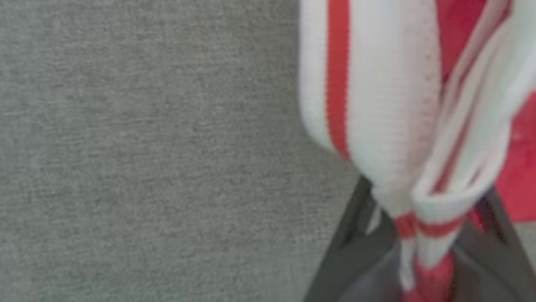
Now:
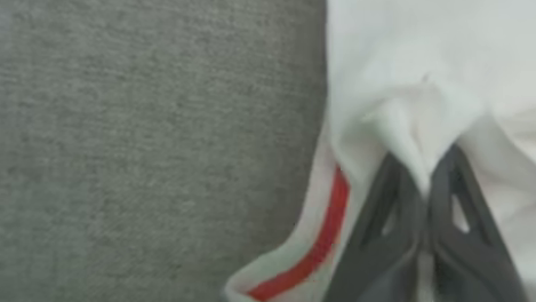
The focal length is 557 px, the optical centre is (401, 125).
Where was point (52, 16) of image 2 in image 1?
[91, 89]
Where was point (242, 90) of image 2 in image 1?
[238, 105]
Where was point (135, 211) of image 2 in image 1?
[187, 209]
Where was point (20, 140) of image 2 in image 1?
[96, 179]
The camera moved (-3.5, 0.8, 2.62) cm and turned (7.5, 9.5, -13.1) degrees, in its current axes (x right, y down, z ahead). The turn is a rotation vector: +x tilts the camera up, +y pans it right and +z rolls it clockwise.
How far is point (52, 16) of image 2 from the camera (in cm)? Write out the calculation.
Match in image 1: (91, 89)
Lens distortion: small
Without the rotation = (91, 89) rotated by (-7.5, -9.5, 13.1) degrees = (-29, 74)
Disparity in x = -29 - 52 = -81 px
Pixels from centre = -29 - 401 = -430 px
Depth = (focal length * move right - pixels from centre * move ahead) / disparity = (557 * (-3.5) - (-430) * 2.62) / (-81) = (-1949.5 - (-1126.6)) / (-81) = -822.9 / (-81) = 10.2 cm
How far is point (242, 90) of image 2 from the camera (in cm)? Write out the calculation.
Match in image 1: (238, 105)
Lens distortion: small
Without the rotation = (238, 105) rotated by (-7.5, -9.5, 13.1) degrees = (133, 129)
Disparity in x = 133 - 242 = -109 px
Pixels from centre = 133 - 401 = -268 px
Depth = (focal length * move right - pixels from centre * move ahead) / disparity = (557 * (-3.5) - (-268) * 2.62) / (-109) = (-1949.5 - (-702.16)) / (-109) = -1247.34 / (-109) = 11.4 cm
